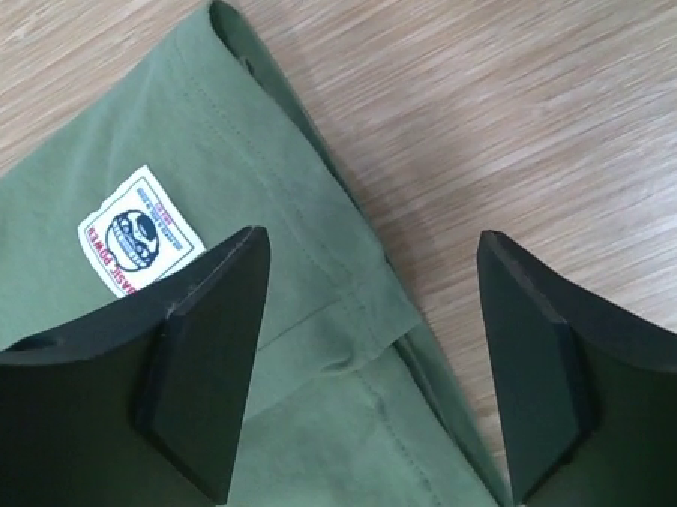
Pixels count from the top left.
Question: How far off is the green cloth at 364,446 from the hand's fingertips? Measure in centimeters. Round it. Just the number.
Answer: 10

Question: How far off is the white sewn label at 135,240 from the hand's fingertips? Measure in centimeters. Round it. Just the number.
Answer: 11

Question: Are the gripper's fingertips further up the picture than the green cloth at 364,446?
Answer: yes

